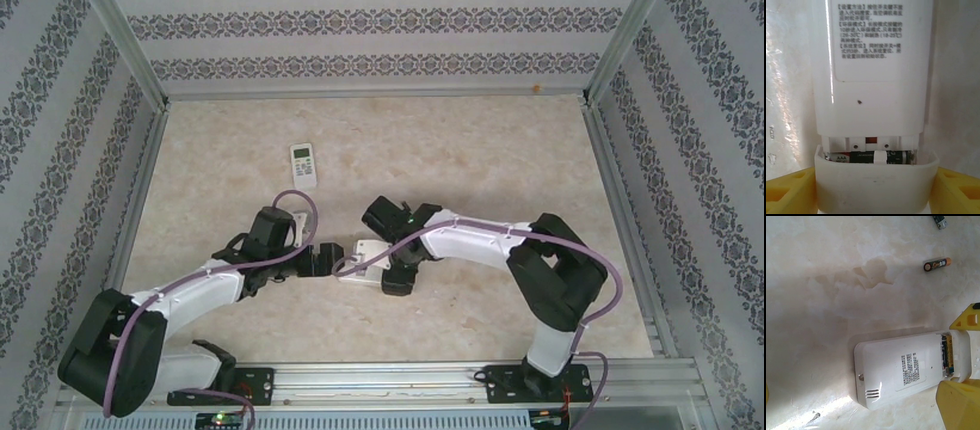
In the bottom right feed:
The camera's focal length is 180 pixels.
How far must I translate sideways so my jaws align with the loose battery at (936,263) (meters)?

From here, 0.096 m right.

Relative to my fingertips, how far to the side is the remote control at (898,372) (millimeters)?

Roughly 39 mm right for the remote control at (898,372).

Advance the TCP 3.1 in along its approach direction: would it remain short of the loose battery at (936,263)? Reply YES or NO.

YES

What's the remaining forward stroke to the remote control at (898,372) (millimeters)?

About 45 mm.

